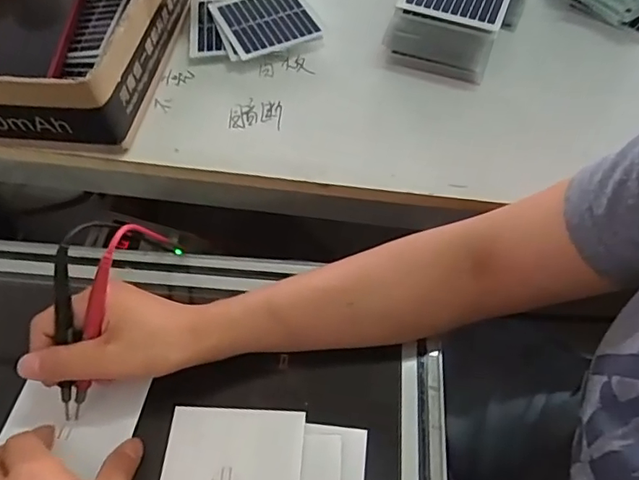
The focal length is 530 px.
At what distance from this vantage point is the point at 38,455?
0.302 metres

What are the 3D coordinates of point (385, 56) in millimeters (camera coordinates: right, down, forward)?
(61, -170, 479)

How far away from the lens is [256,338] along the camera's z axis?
1.200 ft

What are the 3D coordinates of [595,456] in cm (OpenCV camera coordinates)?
(14.5, 11.3, 27.4)

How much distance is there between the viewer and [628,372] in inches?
10.08

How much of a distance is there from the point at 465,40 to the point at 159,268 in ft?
1.065

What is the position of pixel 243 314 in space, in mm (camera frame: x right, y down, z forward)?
(-52, 51, 363)

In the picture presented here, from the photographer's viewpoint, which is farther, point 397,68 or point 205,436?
point 397,68

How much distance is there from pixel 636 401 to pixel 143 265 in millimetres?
360

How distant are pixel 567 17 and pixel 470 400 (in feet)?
1.347

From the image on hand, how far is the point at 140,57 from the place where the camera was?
0.430 metres

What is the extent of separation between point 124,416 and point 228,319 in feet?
0.341

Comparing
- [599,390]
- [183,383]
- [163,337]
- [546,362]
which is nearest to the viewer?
[599,390]

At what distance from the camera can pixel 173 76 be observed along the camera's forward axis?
477mm

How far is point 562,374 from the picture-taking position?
55.5 centimetres

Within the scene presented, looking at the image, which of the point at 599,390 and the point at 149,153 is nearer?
the point at 599,390

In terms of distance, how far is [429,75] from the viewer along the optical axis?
1.545ft

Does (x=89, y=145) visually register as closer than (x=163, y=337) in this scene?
No

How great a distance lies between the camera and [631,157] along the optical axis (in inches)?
10.73

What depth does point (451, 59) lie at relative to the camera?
1.521 ft

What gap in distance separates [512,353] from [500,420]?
0.073 meters

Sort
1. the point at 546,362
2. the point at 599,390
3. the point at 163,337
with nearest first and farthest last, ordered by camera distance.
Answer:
the point at 599,390 → the point at 163,337 → the point at 546,362

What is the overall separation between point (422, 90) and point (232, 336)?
0.908ft
